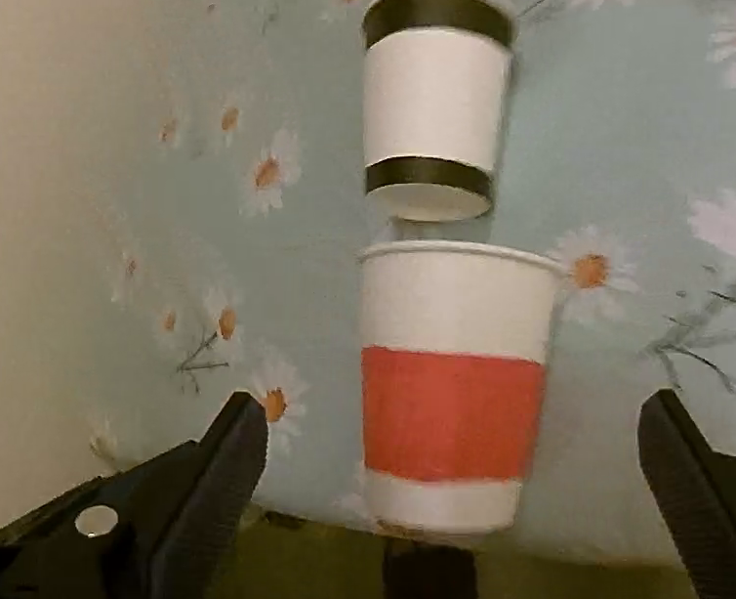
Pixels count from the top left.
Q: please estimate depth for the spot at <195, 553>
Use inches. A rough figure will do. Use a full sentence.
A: From the lens, the spot at <195, 553> is about 3 in away.
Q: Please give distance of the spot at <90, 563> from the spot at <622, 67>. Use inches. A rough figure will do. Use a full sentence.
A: Measured point to point, the spot at <90, 563> and the spot at <622, 67> are 10 in apart.
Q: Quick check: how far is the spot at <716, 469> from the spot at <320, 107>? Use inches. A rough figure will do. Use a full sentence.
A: The vector from the spot at <716, 469> to the spot at <320, 107> has a length of 13 in.
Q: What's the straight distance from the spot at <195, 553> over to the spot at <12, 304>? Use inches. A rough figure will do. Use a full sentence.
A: The spot at <195, 553> and the spot at <12, 304> sit about 30 in from each other.
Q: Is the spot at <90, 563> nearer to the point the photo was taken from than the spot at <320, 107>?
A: Yes.
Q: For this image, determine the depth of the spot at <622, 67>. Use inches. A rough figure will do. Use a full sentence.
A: From the viewpoint of this photo, the spot at <622, 67> is 9 in away.
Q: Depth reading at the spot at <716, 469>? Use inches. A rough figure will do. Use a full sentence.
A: From the viewpoint of this photo, the spot at <716, 469> is 3 in away.
